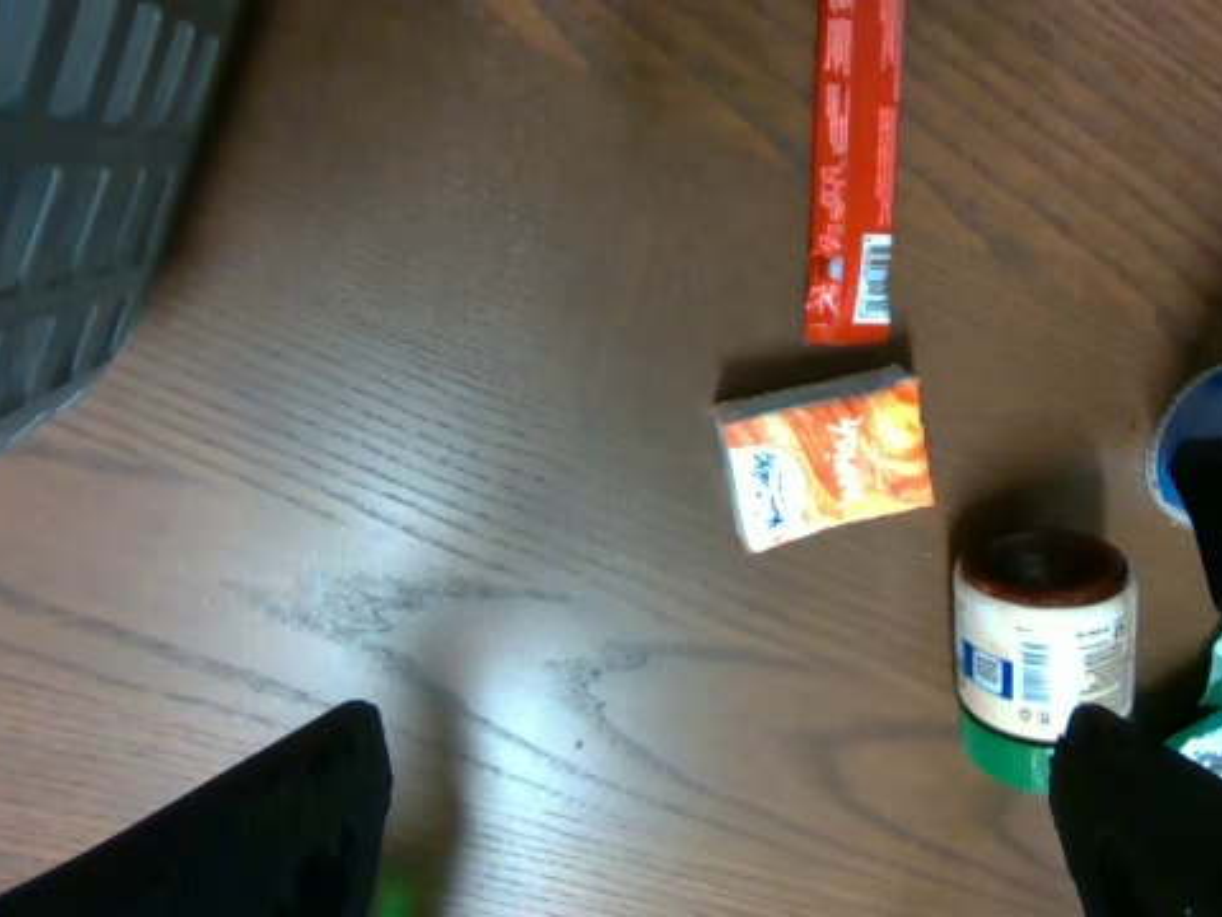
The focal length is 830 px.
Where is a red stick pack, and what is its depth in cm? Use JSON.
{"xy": [846, 301], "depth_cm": 30.3}
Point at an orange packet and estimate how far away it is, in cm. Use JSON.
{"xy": [823, 444], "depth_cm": 29.3}
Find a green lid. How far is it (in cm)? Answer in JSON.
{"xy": [1017, 760], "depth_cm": 31.8}
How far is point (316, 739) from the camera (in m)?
0.08
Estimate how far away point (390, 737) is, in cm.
33.1
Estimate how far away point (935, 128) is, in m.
0.30
